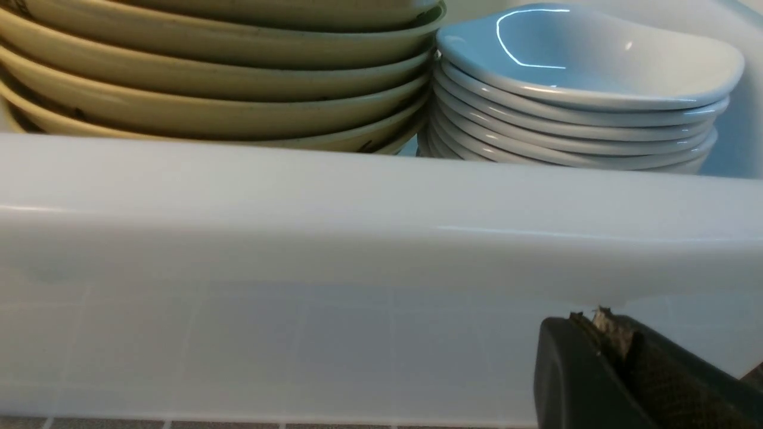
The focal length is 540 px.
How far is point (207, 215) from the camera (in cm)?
12.2
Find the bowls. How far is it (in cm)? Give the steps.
Location: (208, 95)
Opposite edges: (11, 45), (401, 82)
Apparent span = √((401 - 11)² + (82 - 45)²) = 392 px
Actual span ≈ 14.9 cm
Distance = focal length × actual span / apparent span = 540 × 14.9 / 392 = 20.5 cm
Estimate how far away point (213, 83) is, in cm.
19.0
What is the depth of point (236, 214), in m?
0.123
